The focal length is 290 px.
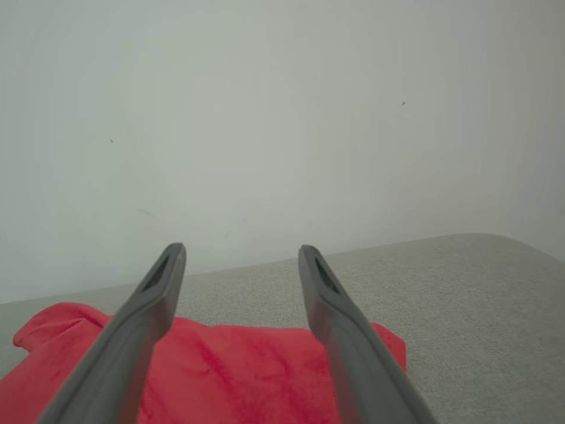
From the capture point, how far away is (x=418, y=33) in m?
0.50

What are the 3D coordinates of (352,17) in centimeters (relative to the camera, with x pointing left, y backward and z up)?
(-11.3, -48.2, 31.7)

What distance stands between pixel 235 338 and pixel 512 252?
0.38m

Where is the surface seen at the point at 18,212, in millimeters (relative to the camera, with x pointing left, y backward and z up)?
(579, -556, -2)

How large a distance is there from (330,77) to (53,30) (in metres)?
0.49

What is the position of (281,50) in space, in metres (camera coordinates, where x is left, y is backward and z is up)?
(0.004, -0.490, 0.274)

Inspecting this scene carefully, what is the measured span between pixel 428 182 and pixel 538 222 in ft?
0.83

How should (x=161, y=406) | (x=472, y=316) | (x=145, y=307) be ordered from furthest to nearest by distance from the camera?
(x=472, y=316)
(x=161, y=406)
(x=145, y=307)

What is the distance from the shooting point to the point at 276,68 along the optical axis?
49.9 centimetres

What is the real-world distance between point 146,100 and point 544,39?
69.0 cm

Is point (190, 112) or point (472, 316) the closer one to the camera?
point (472, 316)

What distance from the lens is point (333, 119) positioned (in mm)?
534

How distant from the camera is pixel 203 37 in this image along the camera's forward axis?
0.47m

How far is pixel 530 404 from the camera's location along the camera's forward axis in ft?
0.68

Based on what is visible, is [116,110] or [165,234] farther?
[165,234]

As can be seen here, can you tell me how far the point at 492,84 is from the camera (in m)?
0.53

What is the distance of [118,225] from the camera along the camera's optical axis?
22.77 inches

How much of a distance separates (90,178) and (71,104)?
14.5 centimetres

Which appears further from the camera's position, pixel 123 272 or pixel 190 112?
pixel 123 272

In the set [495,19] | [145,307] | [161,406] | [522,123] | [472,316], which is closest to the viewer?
[145,307]

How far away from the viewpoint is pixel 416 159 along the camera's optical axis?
0.57 metres

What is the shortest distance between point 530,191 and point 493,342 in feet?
1.57

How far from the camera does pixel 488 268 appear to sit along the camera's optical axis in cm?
37.0
